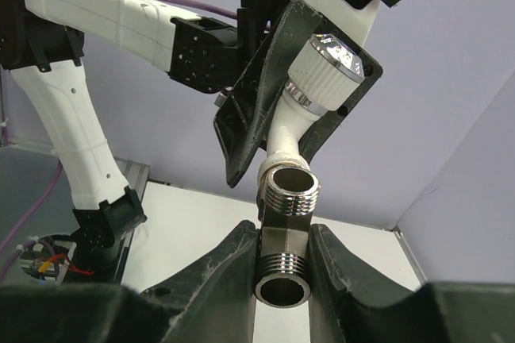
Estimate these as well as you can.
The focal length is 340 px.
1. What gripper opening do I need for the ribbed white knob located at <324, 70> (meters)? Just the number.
0.036
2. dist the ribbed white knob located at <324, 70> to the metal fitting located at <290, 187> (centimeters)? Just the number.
8.1
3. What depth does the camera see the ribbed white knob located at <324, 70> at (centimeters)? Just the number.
18.4
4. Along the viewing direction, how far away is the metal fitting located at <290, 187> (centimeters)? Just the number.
13.8
